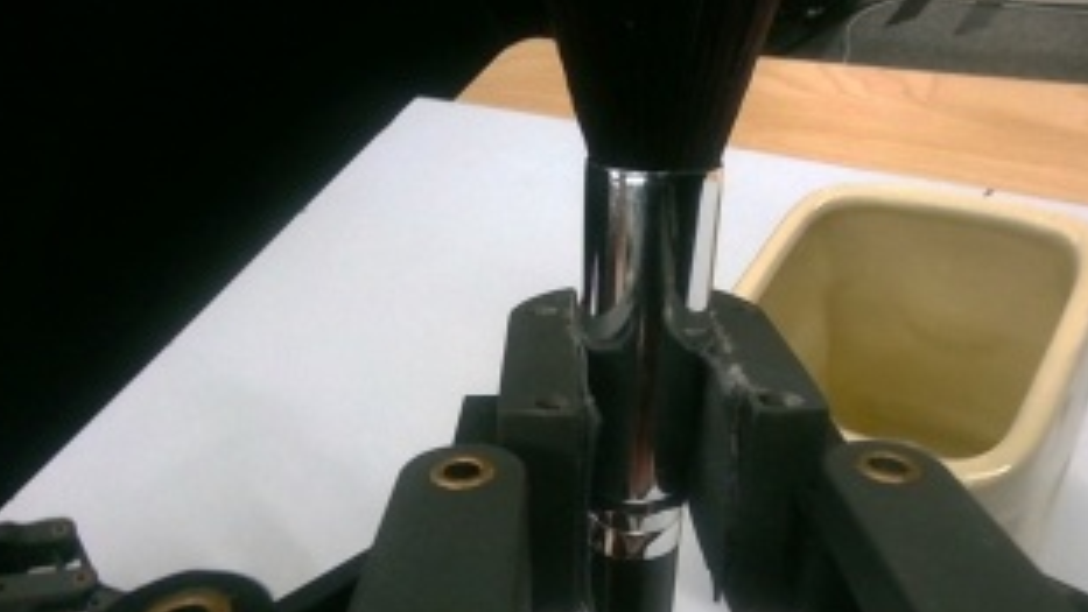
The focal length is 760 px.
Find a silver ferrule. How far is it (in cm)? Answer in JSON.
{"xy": [652, 211], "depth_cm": 8.6}
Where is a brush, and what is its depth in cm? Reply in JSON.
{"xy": [662, 19], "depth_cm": 7.4}
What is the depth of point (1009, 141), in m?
0.371
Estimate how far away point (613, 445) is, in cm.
9.5
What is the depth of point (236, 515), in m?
0.379
